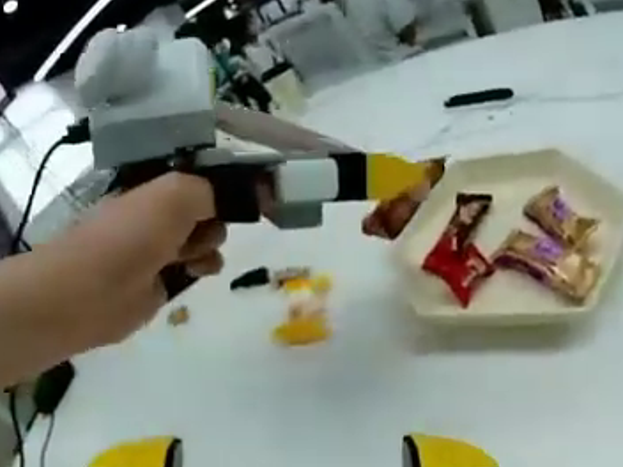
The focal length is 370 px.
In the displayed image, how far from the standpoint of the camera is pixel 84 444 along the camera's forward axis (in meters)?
0.32

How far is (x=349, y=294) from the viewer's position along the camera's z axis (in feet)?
1.09

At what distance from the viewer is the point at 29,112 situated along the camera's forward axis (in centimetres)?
370.4

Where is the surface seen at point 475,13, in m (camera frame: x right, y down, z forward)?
(1.230, -1.667, 2.260)

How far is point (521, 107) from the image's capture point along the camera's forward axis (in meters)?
0.46

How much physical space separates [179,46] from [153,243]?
0.10 meters

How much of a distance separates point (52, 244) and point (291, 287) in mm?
259

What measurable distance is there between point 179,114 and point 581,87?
565 millimetres

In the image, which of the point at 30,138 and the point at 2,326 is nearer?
the point at 2,326

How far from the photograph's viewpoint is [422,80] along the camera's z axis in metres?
0.75

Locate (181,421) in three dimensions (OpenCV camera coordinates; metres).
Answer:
(-0.117, 0.170, 0.294)

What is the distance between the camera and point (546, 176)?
30.6 centimetres

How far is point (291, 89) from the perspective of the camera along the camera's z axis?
0.88m

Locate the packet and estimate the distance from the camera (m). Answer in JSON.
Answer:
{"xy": [400, 200], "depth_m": 0.225}

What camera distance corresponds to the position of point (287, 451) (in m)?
0.23

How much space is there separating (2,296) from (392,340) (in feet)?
0.82

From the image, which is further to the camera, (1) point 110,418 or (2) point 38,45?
(2) point 38,45

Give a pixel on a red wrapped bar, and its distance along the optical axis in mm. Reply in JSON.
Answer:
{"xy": [453, 252], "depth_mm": 287}
